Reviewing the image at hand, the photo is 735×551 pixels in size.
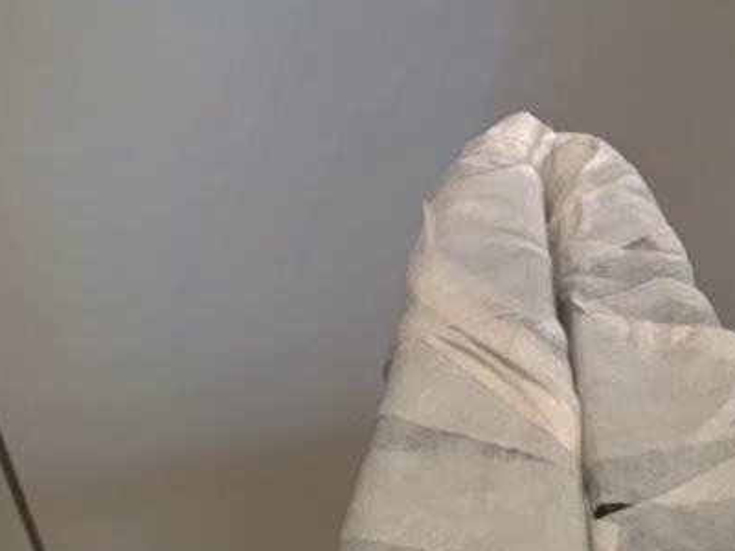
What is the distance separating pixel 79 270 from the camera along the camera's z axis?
0.40 metres

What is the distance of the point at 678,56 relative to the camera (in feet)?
1.40

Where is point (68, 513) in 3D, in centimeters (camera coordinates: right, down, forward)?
(-11.6, 9.2, 47.6)

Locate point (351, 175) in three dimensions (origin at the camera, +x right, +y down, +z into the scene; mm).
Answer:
(-6, -35, 413)

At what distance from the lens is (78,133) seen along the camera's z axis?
36.8cm

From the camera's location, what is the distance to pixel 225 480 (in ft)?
1.62

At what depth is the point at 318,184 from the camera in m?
0.41

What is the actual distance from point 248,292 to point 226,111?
0.08 metres

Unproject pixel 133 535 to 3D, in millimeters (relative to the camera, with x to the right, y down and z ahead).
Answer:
(-95, 105, 497)

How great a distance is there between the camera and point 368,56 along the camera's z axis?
0.38m

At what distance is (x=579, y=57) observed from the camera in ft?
1.35

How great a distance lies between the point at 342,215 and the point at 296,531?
0.17m

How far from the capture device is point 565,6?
0.40 m

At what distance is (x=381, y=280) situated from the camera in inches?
17.68

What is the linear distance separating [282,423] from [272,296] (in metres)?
0.07
